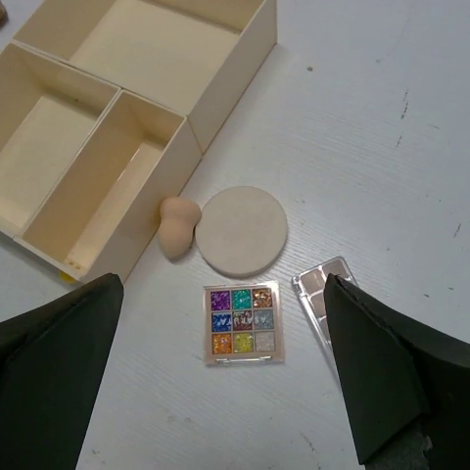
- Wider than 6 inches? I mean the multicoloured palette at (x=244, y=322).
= Nope.
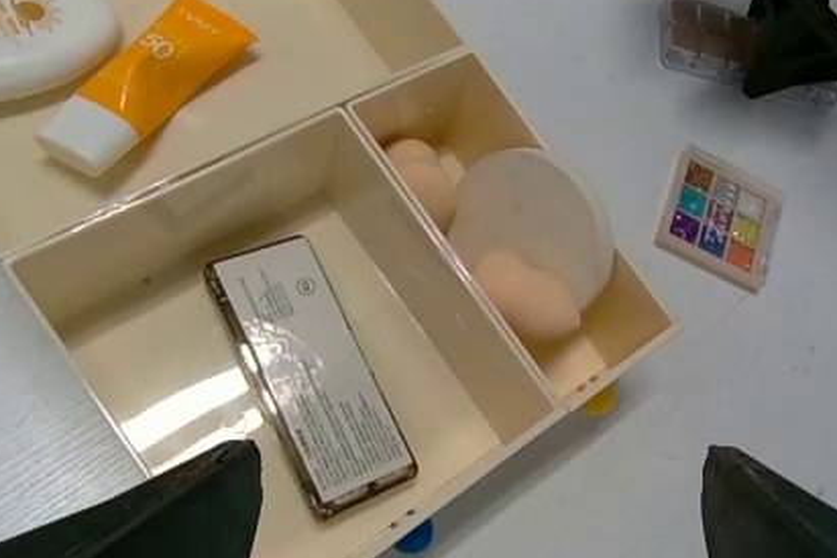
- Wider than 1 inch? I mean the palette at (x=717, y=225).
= Yep.
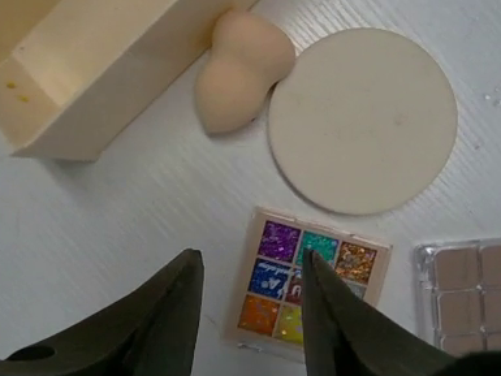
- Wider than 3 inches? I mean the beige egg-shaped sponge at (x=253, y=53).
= Nope.
